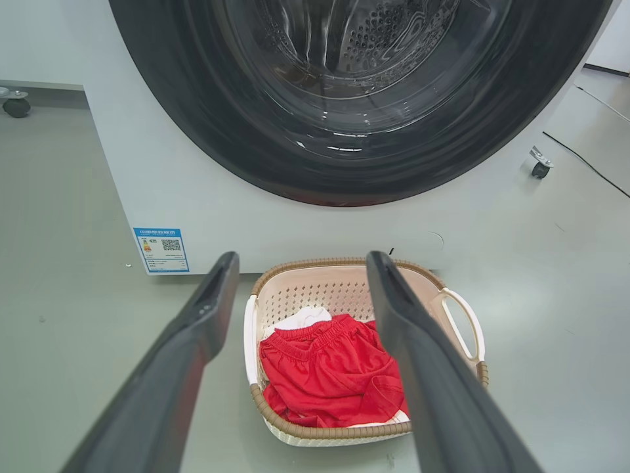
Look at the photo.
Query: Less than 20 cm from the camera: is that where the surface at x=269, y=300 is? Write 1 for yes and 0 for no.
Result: 0
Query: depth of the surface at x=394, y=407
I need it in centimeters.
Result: Roughly 42.9 cm.
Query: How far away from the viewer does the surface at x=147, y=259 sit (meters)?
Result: Roughly 0.559 m.
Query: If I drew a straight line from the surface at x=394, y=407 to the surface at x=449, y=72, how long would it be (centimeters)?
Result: Roughly 45.6 cm.
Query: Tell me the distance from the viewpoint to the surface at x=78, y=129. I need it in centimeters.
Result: Roughly 95.4 cm.
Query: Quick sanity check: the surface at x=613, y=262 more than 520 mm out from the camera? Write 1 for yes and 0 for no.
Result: 1
